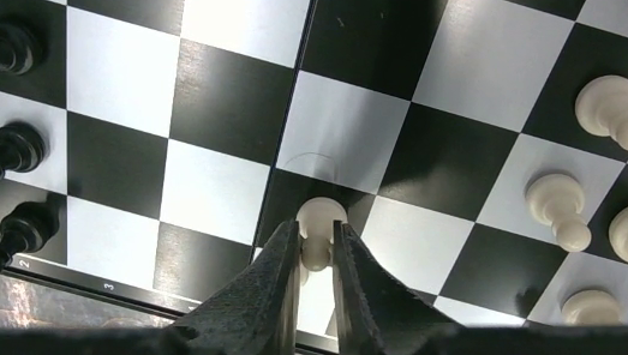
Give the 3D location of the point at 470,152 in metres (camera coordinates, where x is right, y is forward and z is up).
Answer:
(0.044, 0.146, 0.007)

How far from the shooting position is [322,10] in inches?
5.17

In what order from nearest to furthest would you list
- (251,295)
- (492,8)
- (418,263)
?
1. (251,295)
2. (492,8)
3. (418,263)

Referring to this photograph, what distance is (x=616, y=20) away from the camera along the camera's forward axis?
124 millimetres

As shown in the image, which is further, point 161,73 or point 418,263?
point 418,263

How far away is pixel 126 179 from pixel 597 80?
0.138 meters

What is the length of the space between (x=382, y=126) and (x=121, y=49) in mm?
75

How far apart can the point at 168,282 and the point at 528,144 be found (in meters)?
0.128

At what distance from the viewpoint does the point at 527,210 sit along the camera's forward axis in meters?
0.153

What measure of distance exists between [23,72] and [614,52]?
0.515 feet

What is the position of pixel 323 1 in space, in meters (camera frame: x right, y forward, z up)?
(0.002, 0.130, 0.044)

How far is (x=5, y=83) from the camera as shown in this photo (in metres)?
0.152

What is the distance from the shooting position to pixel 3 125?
0.524 ft

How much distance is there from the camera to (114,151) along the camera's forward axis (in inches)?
6.30

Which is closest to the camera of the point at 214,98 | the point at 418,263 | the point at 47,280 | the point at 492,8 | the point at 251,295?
the point at 251,295

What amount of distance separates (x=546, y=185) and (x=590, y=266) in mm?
37

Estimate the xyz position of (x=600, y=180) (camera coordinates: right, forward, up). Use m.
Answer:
(0.082, 0.146, -0.001)

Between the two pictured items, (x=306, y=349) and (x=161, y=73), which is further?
(x=306, y=349)

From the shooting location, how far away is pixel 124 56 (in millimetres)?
144

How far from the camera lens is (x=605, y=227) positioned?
0.501ft

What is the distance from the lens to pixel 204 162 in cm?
15.8

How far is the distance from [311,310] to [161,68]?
96 mm

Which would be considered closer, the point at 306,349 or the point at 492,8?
the point at 492,8
